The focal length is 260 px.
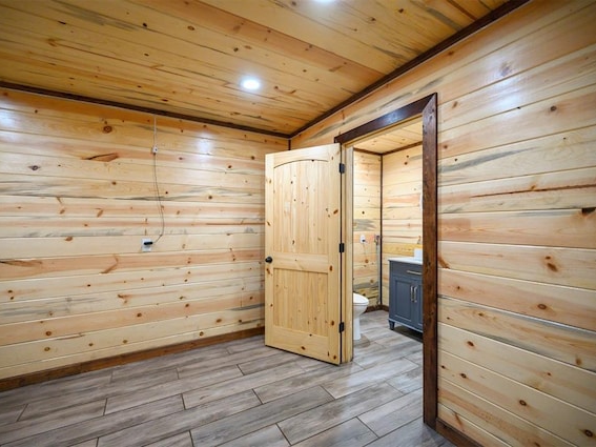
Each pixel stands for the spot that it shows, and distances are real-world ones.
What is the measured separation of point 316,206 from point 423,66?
1.35 meters

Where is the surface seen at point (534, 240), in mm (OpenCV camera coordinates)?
(1133, 81, 1333)

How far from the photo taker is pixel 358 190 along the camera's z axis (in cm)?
403

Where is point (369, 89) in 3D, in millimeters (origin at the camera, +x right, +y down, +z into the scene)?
(585, -1108, 2220)

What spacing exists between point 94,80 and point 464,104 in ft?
8.81

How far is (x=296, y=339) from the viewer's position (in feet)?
8.82

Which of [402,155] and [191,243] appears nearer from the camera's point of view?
[191,243]

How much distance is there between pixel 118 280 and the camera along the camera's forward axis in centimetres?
242

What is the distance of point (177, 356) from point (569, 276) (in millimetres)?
3005

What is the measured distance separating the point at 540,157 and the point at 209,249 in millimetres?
2717

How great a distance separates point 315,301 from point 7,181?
2841 mm

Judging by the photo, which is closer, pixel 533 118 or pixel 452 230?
pixel 533 118

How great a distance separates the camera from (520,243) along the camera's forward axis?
1.38 meters

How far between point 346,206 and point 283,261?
869mm

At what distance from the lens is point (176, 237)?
2.70 metres

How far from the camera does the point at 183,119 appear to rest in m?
2.72

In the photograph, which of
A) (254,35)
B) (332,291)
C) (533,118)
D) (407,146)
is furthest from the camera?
(407,146)

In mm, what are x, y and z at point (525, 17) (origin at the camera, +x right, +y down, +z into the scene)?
(1121, -1023, 1372)

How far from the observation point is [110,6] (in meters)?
1.35

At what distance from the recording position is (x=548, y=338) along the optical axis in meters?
1.28

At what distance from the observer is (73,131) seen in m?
2.25

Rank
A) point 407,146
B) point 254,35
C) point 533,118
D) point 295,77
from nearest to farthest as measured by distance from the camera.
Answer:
point 533,118
point 254,35
point 295,77
point 407,146

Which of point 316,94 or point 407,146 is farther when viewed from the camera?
point 407,146
